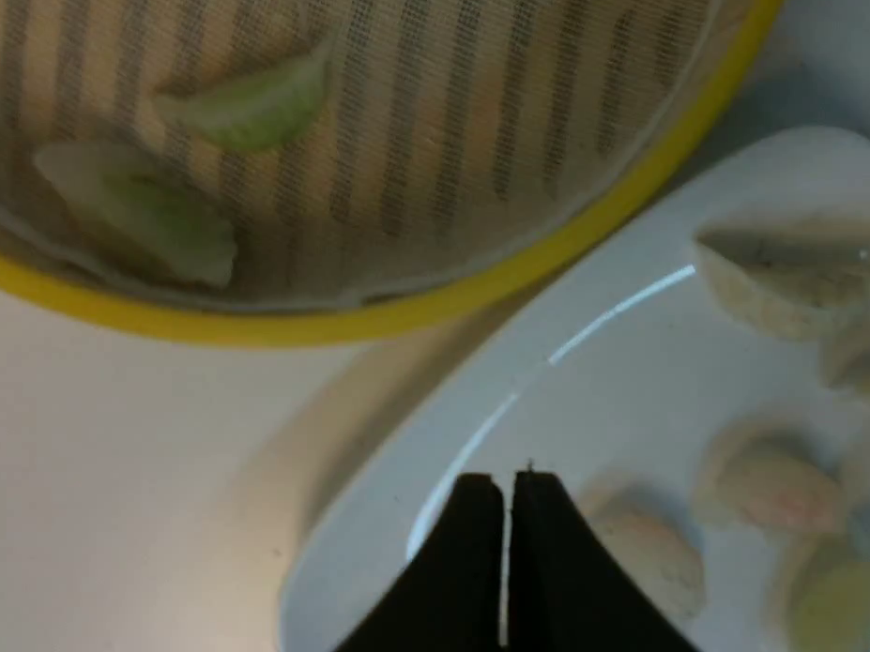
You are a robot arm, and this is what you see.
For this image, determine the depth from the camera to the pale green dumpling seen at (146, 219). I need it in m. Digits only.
0.210
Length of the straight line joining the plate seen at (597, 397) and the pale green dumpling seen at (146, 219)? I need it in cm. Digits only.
13.6
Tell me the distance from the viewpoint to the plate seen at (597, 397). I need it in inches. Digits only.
10.2
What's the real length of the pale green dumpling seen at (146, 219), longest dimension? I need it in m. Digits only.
0.055
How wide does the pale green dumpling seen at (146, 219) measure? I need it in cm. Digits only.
2.6
